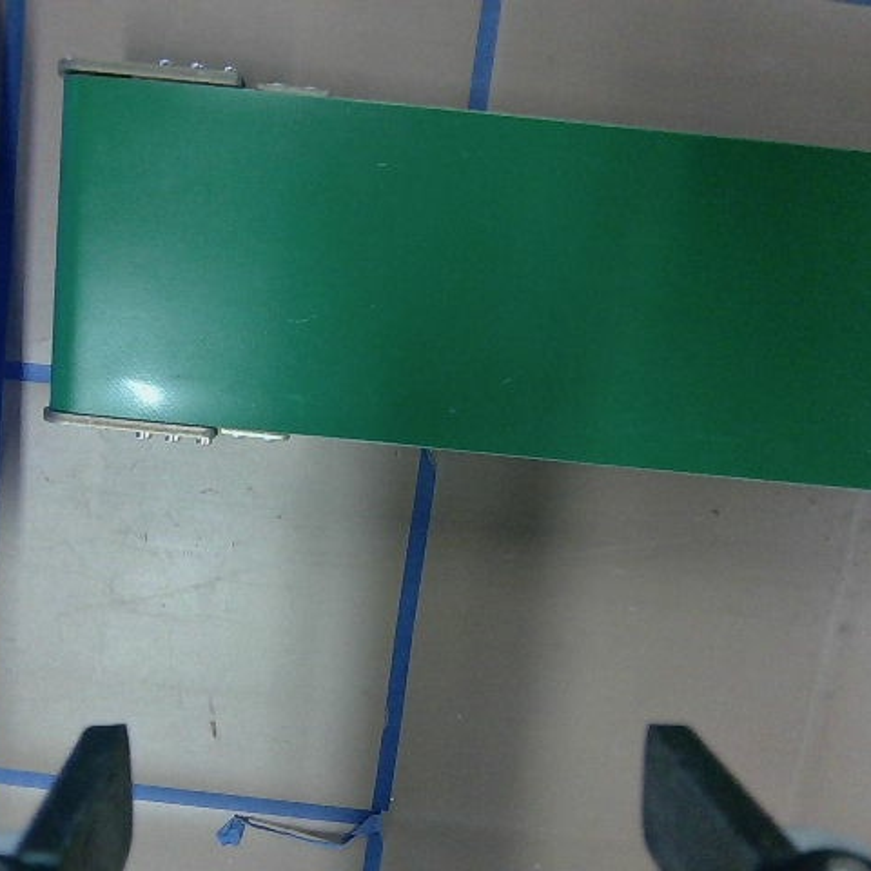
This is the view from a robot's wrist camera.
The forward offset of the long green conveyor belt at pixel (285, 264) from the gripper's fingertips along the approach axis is 9.2 inches.
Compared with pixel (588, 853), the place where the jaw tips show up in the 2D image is higher.
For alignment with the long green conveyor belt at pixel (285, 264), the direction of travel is left.
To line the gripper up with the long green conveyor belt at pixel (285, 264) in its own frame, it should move 1.3 inches to the left and 4.4 inches up.
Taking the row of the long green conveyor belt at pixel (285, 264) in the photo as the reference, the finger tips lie below it.
